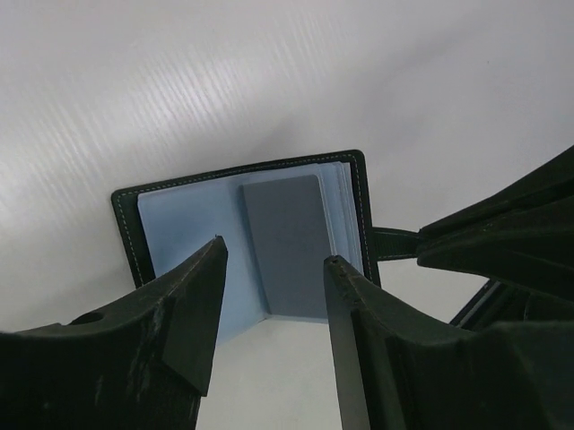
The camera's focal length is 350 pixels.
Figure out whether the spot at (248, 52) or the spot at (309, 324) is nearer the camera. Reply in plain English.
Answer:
The nearer one is the spot at (248, 52).
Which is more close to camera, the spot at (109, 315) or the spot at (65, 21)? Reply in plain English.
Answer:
Pretty sure it's the spot at (109, 315).
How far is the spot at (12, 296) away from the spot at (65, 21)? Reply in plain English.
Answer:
About 13.4 cm apart.
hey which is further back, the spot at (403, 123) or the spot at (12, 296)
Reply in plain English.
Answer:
the spot at (403, 123)
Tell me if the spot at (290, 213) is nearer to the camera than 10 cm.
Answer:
No
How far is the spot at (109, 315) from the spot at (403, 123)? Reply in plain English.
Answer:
It's about 27.3 cm.
